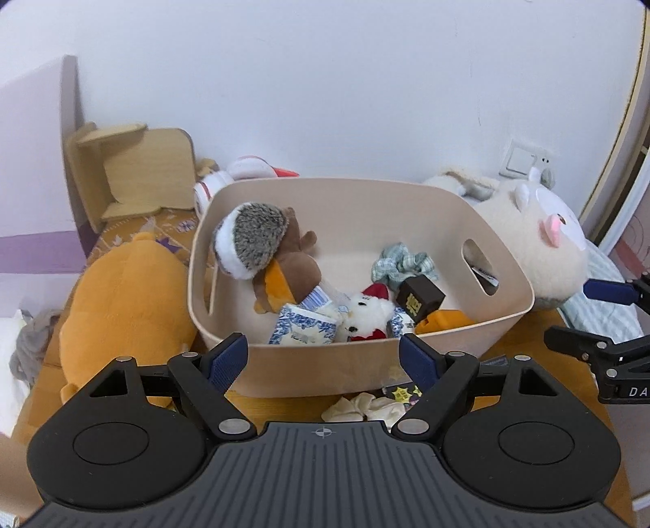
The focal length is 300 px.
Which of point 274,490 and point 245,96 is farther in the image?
point 245,96

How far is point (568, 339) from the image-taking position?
15.2 centimetres

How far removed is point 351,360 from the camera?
21.0 centimetres

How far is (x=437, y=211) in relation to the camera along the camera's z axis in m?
0.381

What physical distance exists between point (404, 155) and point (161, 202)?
17.11 inches

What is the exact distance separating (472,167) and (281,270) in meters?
0.470

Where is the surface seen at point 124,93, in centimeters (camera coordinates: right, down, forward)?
(-32.6, -28.7, 35.4)

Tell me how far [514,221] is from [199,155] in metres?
0.497

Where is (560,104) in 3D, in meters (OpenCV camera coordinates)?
(0.521, -0.364, 0.444)

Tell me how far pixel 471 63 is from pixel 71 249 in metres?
0.789

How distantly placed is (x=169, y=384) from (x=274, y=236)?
21.3 cm

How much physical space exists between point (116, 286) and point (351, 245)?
0.292m

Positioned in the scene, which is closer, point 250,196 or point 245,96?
point 250,196

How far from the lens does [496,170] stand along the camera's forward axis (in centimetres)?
55.8

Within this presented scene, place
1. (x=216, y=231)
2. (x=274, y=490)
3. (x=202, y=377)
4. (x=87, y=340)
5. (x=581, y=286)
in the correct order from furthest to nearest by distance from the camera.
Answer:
(x=581, y=286)
(x=216, y=231)
(x=87, y=340)
(x=202, y=377)
(x=274, y=490)

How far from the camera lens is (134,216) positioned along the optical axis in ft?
1.451

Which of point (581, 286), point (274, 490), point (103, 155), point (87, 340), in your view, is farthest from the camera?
point (103, 155)

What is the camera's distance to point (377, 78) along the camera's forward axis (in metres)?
0.415

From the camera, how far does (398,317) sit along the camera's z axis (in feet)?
1.090

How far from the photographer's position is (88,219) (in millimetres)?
415

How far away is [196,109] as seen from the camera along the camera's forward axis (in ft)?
1.341

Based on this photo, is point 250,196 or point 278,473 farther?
point 250,196

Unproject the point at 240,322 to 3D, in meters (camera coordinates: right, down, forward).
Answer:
(-0.093, 0.059, 0.323)
